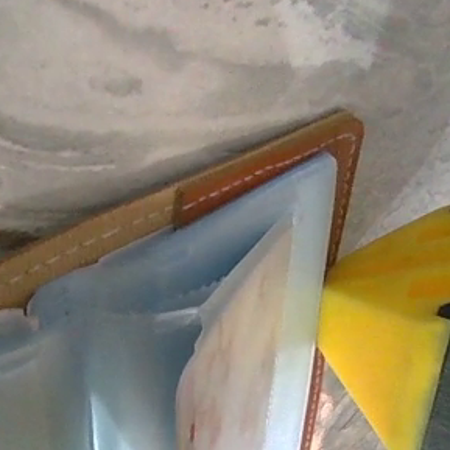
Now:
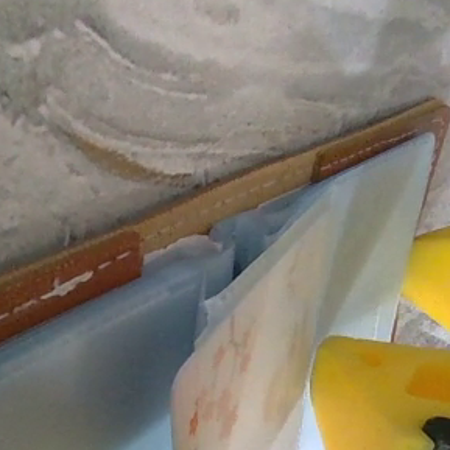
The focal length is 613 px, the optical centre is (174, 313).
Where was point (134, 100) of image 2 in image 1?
[32, 181]
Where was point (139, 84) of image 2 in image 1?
[35, 166]
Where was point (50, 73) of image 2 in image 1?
out of view
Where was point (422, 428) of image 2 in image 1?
moved
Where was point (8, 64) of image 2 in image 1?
out of view
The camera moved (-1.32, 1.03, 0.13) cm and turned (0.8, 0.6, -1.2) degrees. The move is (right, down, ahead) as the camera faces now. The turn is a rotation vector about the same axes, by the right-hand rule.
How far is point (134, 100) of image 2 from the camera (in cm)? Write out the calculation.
In image 1: (32, 181)
Lens distortion: small
Corrected for the turn = (32, 181) rotated by (-0.8, -0.6, 1.2) degrees = (28, 187)
Shift in x = 28 - 134 = -106 px
Pixels from centre = 28 - 174 = -146 px
Depth = (focal length * move right - pixels from centre * move ahead) / shift = (613 * (-1.32) - (-146) * 0.13) / (-106) = (-809.16 - (-18.98)) / (-106) = -790.18 / (-106) = 7.5 cm
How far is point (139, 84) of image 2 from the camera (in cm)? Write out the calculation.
In image 1: (35, 166)
Lens distortion: small
Corrected for the turn = (35, 166) rotated by (-0.8, -0.6, 1.2) degrees = (32, 172)
Shift in x = 32 - 139 = -107 px
Pixels from centre = 32 - 174 = -142 px
Depth = (focal length * move right - pixels from centre * move ahead) / shift = (613 * (-1.32) - (-142) * 0.13) / (-107) = (-809.16 - (-18.46)) / (-107) = -790.7 / (-107) = 7.4 cm
